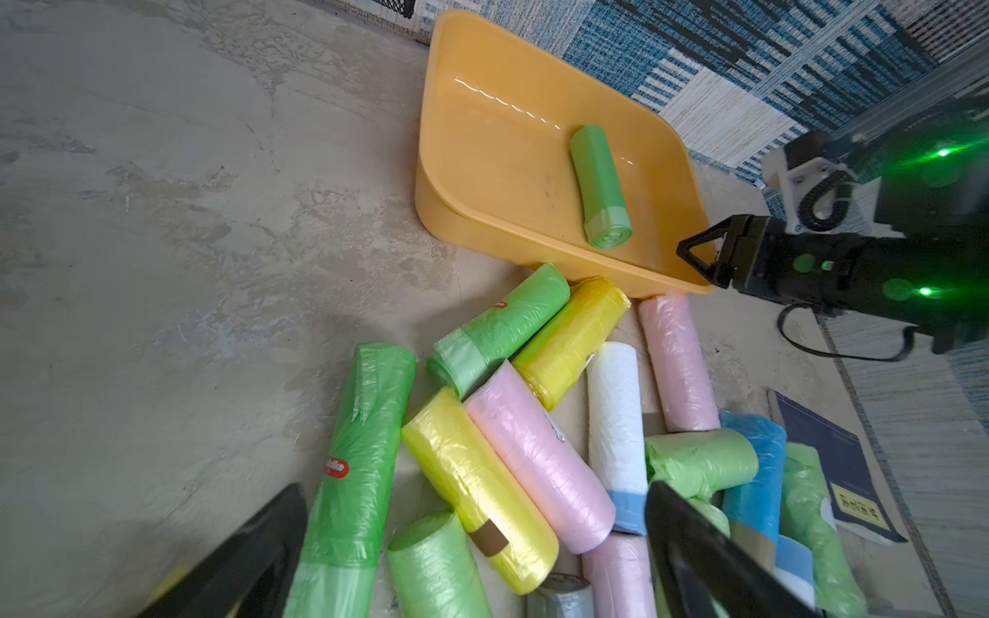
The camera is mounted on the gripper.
[request] If I exchange the positions of the green roll at [497, 326] and the pink roll at [676, 363], which way does the green roll at [497, 326] travel in this photo, left or right?
[reply] Right
[request] If this image were spun half a turn, would the gripper appear left of the yellow roll at [572, 338]?
[reply] No
